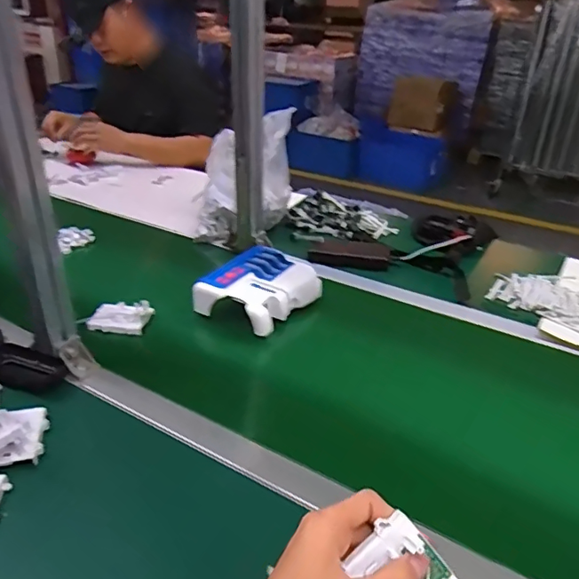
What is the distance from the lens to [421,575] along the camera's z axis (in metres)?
0.308

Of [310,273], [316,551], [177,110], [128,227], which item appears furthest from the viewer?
[177,110]

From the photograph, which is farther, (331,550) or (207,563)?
(207,563)

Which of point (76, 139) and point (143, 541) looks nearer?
point (143, 541)

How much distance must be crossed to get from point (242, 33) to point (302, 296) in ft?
1.368

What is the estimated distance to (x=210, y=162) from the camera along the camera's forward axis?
1108mm

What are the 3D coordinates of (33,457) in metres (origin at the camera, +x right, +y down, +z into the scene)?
(-0.273, 0.179, 0.558)

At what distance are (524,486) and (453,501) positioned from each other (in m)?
0.096

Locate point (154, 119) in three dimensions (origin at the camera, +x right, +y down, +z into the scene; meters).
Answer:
(-0.386, -0.488, 1.503)

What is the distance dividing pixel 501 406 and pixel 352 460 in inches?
9.19

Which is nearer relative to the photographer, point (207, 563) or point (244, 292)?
point (207, 563)

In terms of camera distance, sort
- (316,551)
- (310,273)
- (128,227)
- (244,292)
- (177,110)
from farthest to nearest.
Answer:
(177,110) → (128,227) → (310,273) → (244,292) → (316,551)

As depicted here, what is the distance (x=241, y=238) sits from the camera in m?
0.982

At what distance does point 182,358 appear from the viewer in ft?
2.862

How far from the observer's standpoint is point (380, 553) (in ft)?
1.050

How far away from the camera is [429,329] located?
2.679ft

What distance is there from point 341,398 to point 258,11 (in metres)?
0.617

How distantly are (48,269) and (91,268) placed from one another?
0.740 meters

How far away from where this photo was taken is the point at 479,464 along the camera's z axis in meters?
0.730

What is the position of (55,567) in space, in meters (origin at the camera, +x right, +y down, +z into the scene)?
(-0.224, 0.266, 0.502)

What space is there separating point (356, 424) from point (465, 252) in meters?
0.453

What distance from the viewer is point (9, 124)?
1.709 feet

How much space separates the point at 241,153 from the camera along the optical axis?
89.9cm
